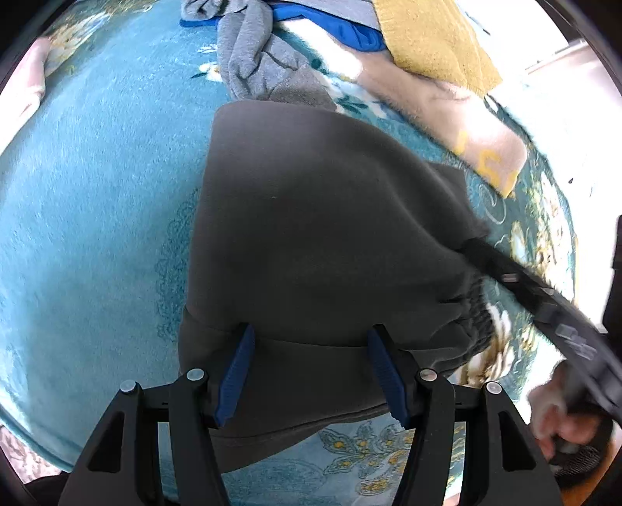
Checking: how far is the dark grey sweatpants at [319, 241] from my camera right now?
~4.3 inches
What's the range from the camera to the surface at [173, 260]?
~5.7 inches
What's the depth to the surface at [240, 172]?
~4.0 inches
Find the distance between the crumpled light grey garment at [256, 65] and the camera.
~5.5 inches
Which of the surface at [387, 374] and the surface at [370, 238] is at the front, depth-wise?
the surface at [387, 374]
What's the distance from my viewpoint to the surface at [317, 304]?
~4.5 inches
